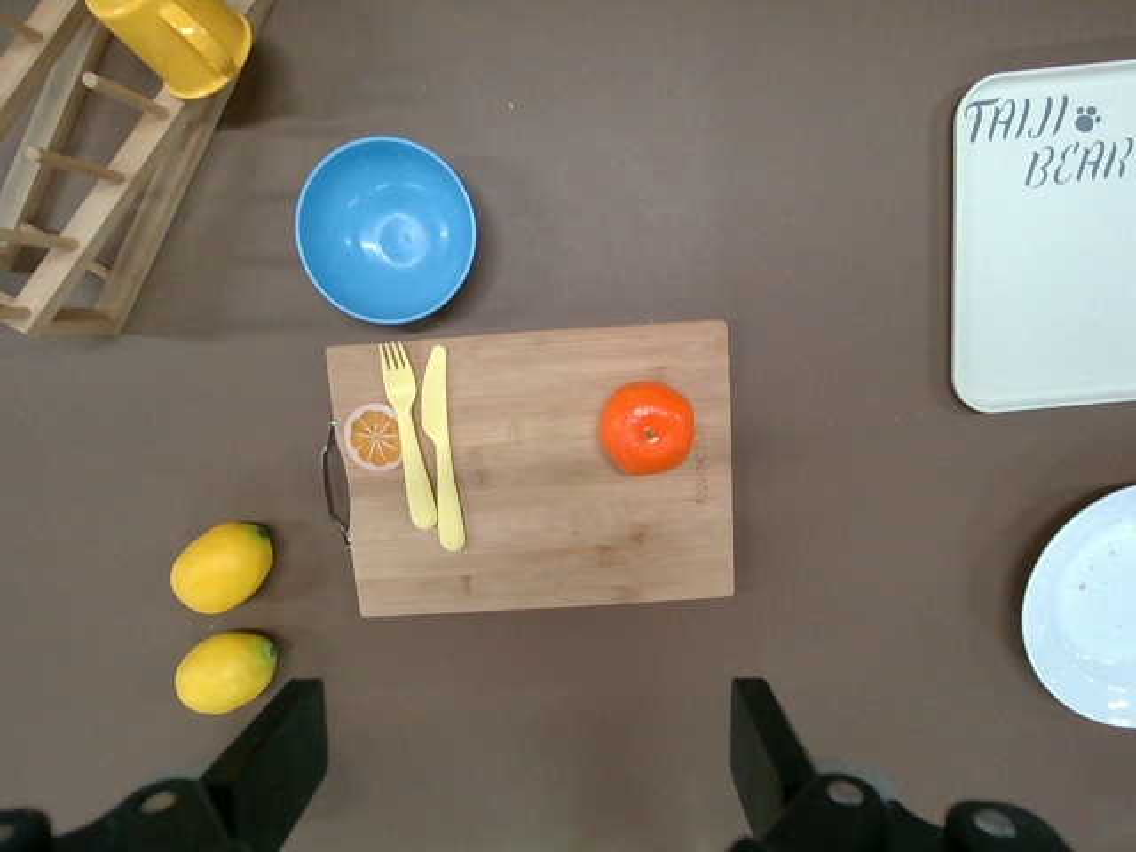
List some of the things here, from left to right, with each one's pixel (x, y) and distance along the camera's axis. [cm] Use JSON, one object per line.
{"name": "wooden mug rack", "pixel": [87, 277], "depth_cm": 57.3}
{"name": "yellow mug", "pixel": [196, 48], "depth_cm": 45.2}
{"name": "yellow lemon", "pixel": [226, 565], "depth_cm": 56.2}
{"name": "yellow lemon", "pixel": [226, 671], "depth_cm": 57.8}
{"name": "orange slice", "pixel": [373, 442], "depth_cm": 57.8}
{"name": "blue bowl", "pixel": [386, 228], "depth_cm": 55.0}
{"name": "yellow fork", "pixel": [400, 382], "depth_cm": 56.8}
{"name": "yellow knife", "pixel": [435, 400], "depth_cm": 57.1}
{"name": "wooden cutting board", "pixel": [551, 522], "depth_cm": 59.2}
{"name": "orange tomato", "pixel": [645, 426], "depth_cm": 52.0}
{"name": "white plate", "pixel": [1044, 261], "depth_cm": 56.0}
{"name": "white plate", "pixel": [1080, 602], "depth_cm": 60.8}

